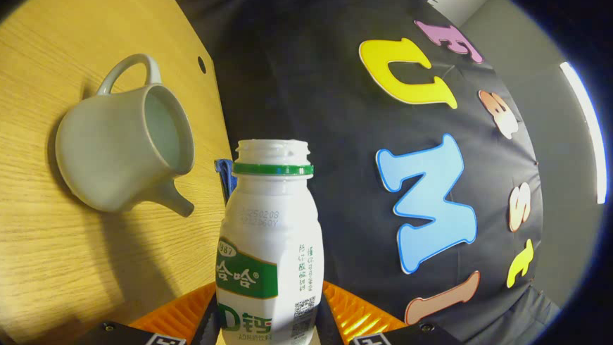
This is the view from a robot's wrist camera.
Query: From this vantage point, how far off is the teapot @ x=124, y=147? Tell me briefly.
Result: Roughly 7.1 centimeters.
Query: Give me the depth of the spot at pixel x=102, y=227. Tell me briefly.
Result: Maybe 9.2 centimeters.
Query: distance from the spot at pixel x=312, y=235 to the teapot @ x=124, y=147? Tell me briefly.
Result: 9.3 centimeters
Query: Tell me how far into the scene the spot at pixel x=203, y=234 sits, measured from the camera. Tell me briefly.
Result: That's 25.3 centimeters.
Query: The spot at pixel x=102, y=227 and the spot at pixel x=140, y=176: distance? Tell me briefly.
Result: 6.5 centimeters
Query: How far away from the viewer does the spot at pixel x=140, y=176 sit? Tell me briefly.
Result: 7.9 centimeters or so.
